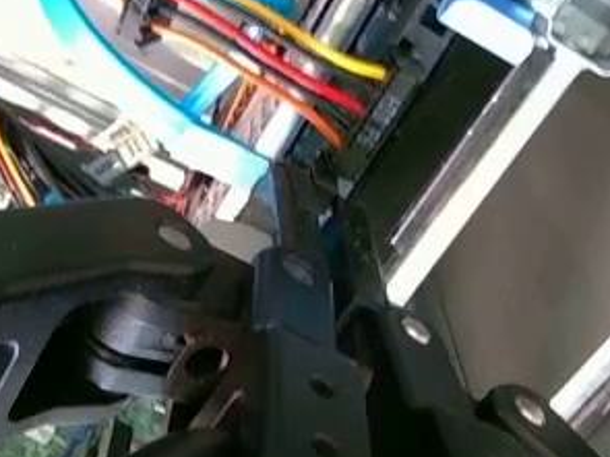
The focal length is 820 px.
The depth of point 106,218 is 10.8cm.
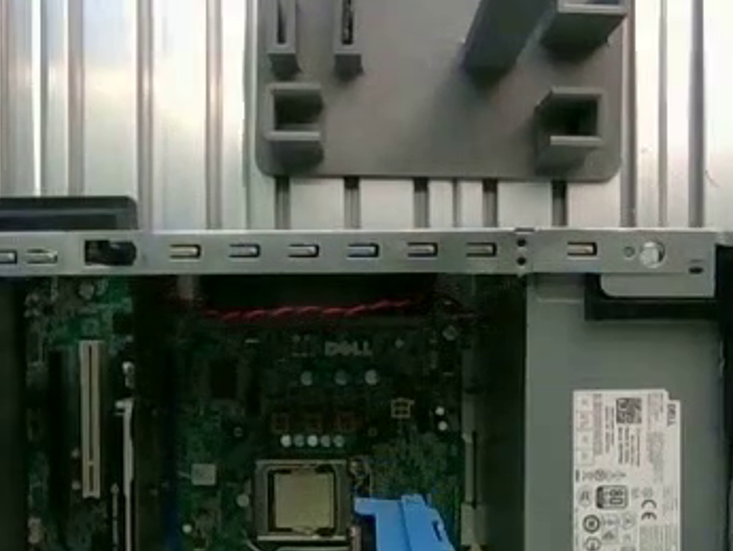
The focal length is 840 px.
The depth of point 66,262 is 31.3cm.
